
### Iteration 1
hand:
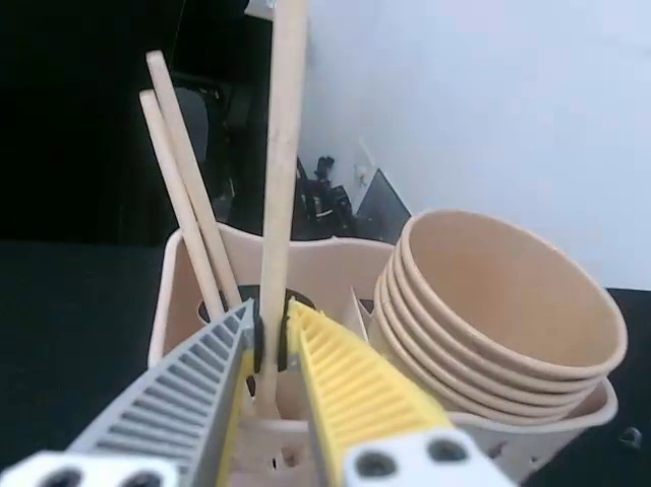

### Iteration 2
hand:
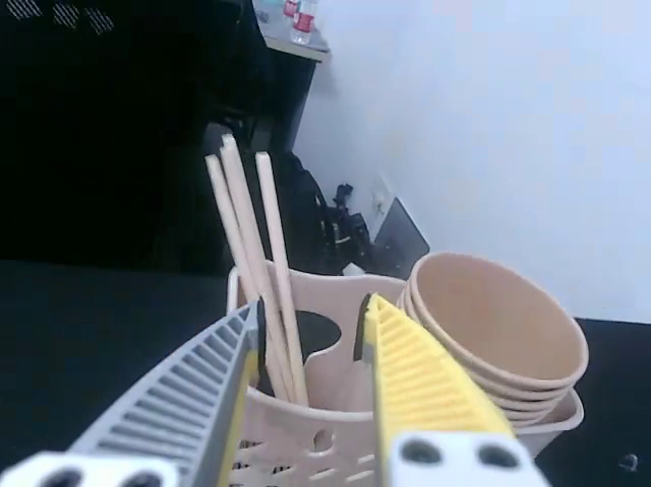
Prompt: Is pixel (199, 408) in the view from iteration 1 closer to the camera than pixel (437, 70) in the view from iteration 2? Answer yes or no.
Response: Yes

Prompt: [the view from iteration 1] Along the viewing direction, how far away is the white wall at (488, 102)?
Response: Approx. 84.2 centimetres


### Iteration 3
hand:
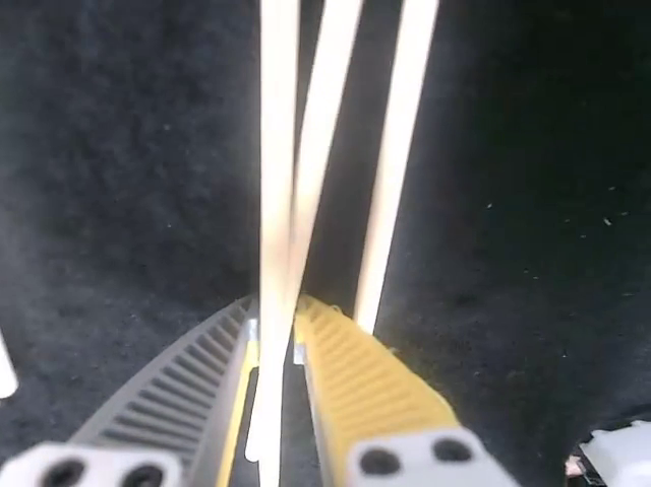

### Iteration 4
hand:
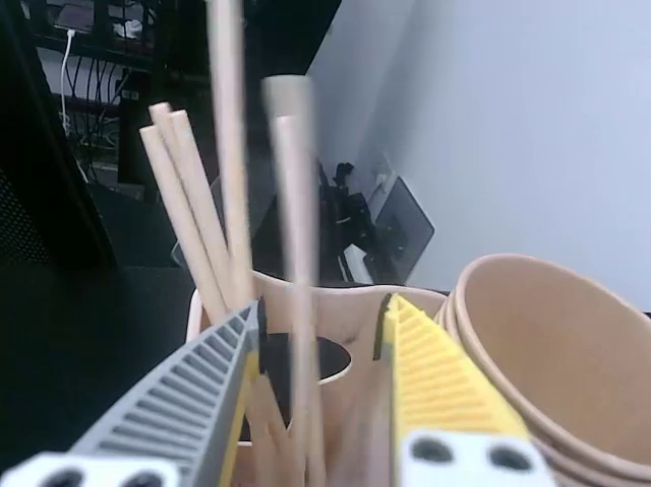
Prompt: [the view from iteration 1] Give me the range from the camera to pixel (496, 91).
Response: Approx. 82.5 centimetres

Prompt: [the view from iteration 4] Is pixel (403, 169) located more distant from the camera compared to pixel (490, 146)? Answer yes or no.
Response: Yes

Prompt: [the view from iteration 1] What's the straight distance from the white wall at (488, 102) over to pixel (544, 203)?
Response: Approx. 22.2 centimetres

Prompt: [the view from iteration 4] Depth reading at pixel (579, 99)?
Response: Approx. 63.0 centimetres

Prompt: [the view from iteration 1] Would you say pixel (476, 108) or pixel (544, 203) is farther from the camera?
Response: Pixel (476, 108)

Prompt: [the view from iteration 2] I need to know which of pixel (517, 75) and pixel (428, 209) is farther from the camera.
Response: Pixel (428, 209)

